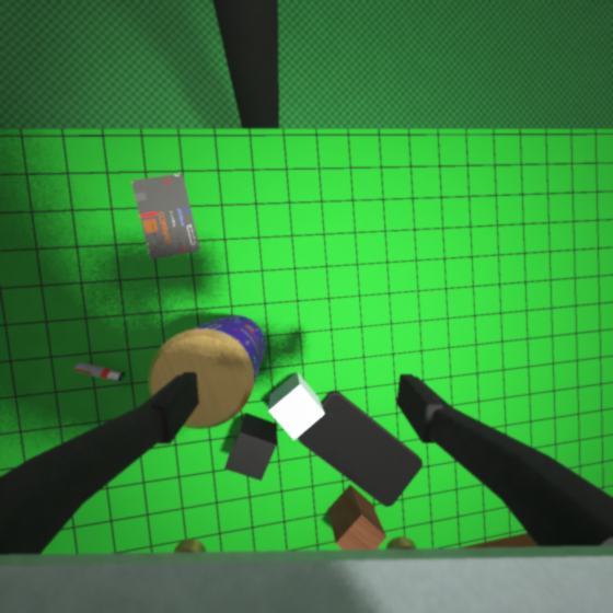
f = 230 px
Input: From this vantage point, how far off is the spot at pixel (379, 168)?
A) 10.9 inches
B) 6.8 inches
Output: A
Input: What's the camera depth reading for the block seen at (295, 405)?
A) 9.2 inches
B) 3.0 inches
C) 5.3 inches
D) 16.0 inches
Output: A
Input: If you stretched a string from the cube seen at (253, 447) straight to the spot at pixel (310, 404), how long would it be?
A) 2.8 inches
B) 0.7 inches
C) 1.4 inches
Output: A
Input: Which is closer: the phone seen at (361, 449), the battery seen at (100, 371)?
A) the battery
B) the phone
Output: A
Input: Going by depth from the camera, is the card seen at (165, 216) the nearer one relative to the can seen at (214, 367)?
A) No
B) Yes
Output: A
